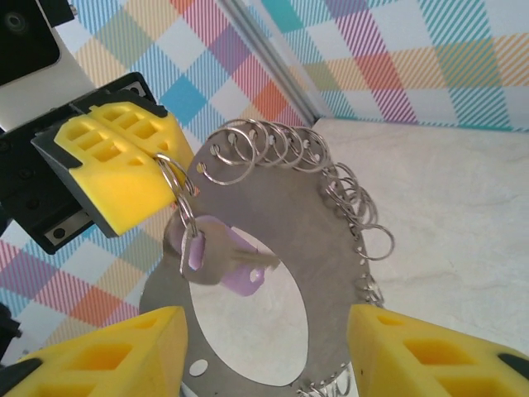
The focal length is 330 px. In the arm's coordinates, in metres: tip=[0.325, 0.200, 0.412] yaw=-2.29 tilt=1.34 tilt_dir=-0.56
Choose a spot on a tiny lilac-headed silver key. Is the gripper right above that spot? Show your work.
Tiny lilac-headed silver key: at (223, 260)
Where the gripper would land: below the image
Offset right in the image ~ -0.024 m
Offset up in the image ~ 0.037 m
Image right, in the arm's axes = (cos(yaw), sin(yaw)) = (cos(-2.29), sin(-2.29)) = (-0.659, -0.752)
Image up, in the arm's axes = (-sin(yaw), cos(yaw)) = (0.752, -0.659)
Move = offset right * image right + offset up * image up = -0.024 * (-0.659, -0.752) + 0.037 * (0.752, -0.659) = (0.044, -0.006) m
New position = tip + move = (0.325, 0.200) + (0.044, -0.006) = (0.369, 0.194) m
Length of the move = sqrt(0.044**2 + (-0.006)**2) = 0.044 m
Lined up (within 0.02 m)? 0.044 >= 0.02, so no
